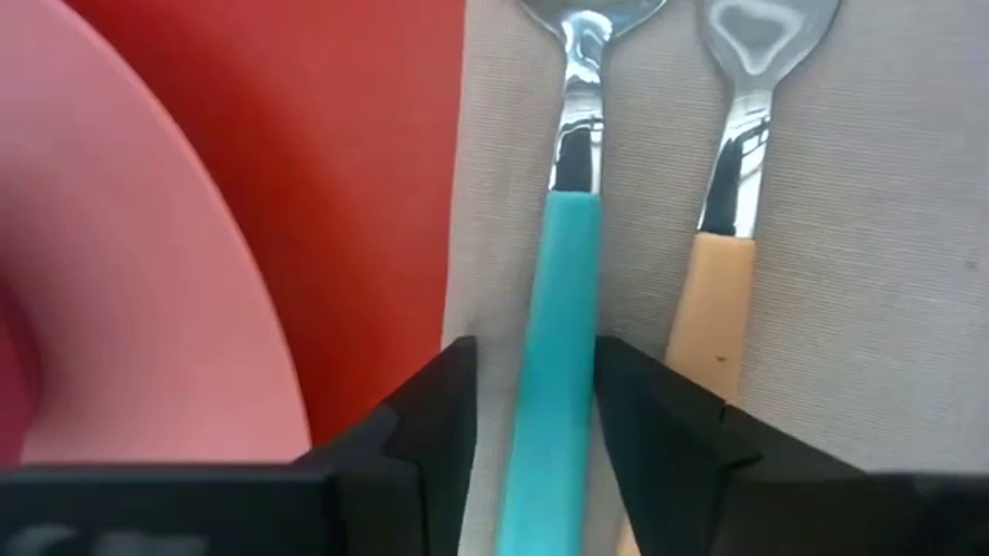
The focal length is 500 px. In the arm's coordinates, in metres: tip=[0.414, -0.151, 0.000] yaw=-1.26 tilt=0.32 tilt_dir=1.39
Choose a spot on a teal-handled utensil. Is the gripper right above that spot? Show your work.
Teal-handled utensil: pixel (563, 278)
Where the gripper would land: (542, 360)
Gap right in the image ≈ 0.005 m
Gap up in the image ≈ 0.020 m
Image right, in the arm's axes = (cos(yaw), sin(yaw)) = (cos(-1.26), sin(-1.26)) = (0.306, -0.952)
Image up, in the arm's axes = (-sin(yaw), cos(yaw)) = (0.952, 0.306)
Move = gap right * image right + gap up * image up = 0.005 * (0.306, -0.952) + 0.020 * (0.952, 0.306) = (0.021, 0.001) m
Goal = tip + move = (0.414, -0.151) + (0.021, 0.001) = (0.435, -0.150) m
Distance to move = sqrt(0.021^2 + 0.001^2) = 0.021 m
Lined up (within 0.02 m)? 0.021 >= 0.02, so no
